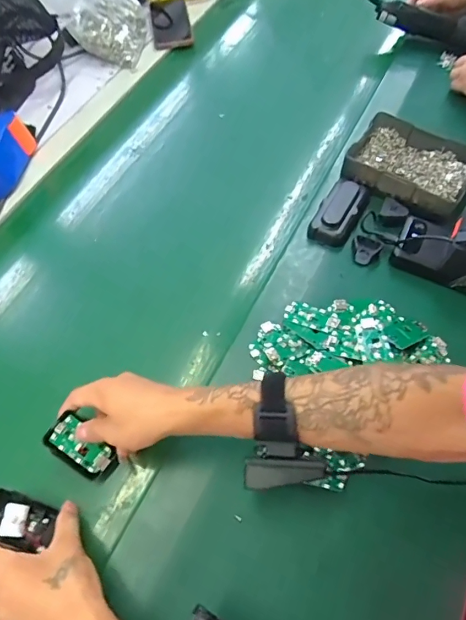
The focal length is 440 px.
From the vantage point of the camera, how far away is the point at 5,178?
0.654 m

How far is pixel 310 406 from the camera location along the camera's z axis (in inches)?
14.09

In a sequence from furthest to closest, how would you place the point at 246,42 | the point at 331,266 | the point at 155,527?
the point at 246,42 > the point at 331,266 > the point at 155,527

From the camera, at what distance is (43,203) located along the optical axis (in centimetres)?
80.1

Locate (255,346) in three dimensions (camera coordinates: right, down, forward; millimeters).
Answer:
(26, 43, 515)

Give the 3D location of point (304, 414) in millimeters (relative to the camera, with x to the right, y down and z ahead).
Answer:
(58, 85, 359)

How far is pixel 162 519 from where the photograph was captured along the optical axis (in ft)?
1.405

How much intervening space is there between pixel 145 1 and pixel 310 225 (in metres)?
0.724

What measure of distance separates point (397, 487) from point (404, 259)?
26.8cm

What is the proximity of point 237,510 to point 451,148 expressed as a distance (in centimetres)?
56.3

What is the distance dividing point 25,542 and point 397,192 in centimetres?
59.9

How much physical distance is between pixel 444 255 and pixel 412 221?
0.073m

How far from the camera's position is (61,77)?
2.641 feet

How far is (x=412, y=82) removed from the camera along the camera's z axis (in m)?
0.756

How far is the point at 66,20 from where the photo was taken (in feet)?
2.696

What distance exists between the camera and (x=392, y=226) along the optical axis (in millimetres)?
595

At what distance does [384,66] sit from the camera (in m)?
0.836

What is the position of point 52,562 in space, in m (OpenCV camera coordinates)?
(-0.151, 0.212, 0.364)

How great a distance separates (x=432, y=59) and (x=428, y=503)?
75.7cm

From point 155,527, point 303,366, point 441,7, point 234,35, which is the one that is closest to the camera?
point 155,527

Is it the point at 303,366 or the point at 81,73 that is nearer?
the point at 303,366

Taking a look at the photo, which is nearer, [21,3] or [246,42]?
[21,3]

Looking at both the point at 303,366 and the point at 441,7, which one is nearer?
the point at 303,366
